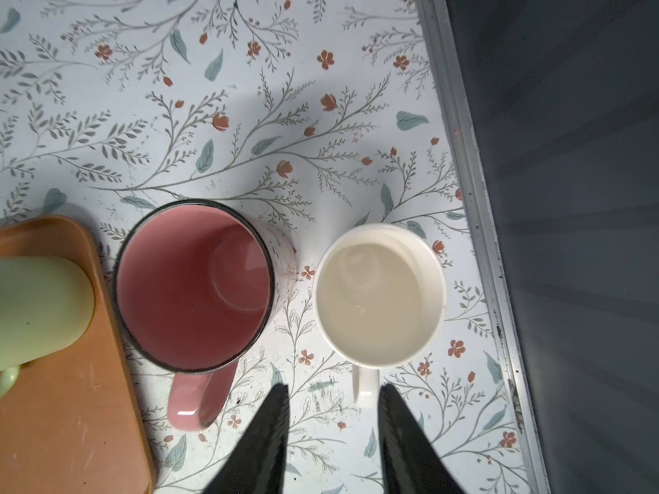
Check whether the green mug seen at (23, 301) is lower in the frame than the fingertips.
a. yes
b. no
b.
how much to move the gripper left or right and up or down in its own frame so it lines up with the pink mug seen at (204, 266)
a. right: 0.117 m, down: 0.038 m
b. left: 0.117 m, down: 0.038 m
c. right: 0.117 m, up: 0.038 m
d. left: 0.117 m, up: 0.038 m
b.
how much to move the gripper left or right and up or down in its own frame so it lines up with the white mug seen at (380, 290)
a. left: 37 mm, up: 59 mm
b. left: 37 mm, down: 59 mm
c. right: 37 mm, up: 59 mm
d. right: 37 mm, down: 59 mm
d.
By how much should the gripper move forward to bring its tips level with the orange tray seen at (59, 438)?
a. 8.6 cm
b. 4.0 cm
a.
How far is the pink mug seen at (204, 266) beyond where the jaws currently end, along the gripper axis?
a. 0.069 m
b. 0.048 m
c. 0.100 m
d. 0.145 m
d.
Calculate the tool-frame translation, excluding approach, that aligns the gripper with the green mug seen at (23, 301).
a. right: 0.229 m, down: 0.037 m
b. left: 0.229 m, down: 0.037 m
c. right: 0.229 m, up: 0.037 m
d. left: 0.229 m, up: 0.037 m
b.
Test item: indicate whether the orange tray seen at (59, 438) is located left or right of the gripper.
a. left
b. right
a.
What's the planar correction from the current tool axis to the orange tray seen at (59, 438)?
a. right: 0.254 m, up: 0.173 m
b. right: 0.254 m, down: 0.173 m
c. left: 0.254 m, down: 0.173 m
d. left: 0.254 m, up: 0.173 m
c.
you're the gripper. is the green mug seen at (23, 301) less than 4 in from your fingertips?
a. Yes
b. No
b.
